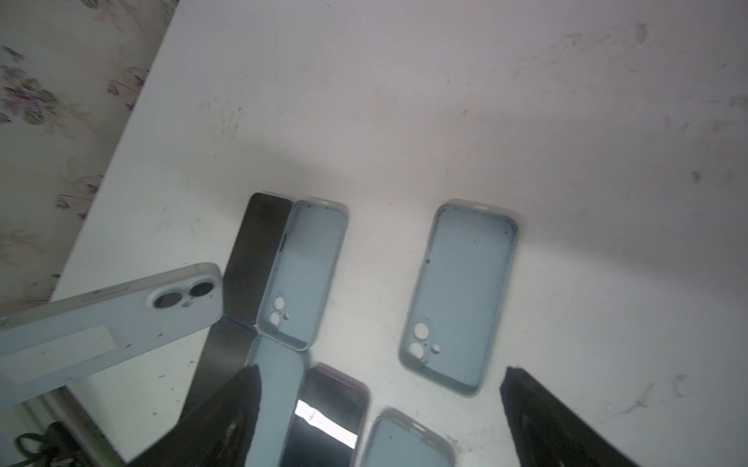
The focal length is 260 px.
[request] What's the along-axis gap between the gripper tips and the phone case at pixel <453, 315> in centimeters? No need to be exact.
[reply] 12 cm
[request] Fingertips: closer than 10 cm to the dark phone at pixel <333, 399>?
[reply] no
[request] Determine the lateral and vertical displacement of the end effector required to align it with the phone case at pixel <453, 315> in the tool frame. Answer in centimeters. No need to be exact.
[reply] right 7 cm, then down 8 cm
